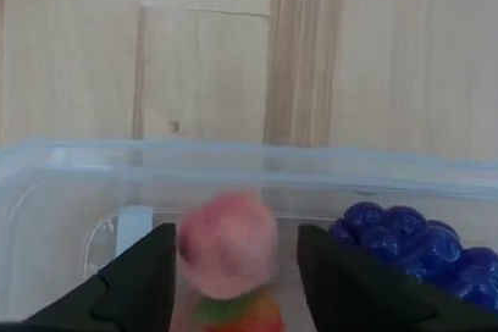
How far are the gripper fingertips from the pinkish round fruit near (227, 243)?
0.4 cm
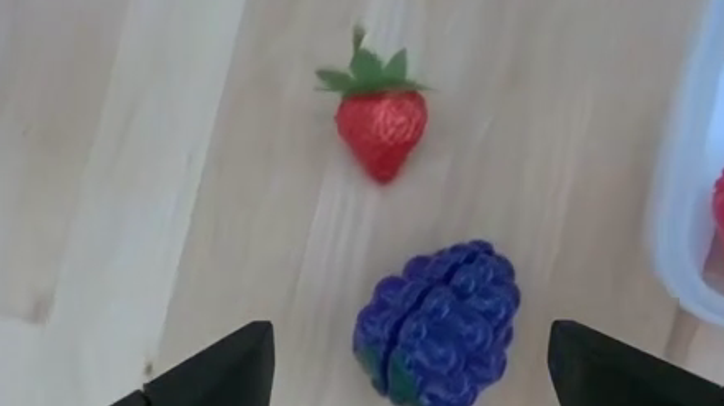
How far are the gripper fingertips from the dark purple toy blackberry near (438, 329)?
5.2 cm
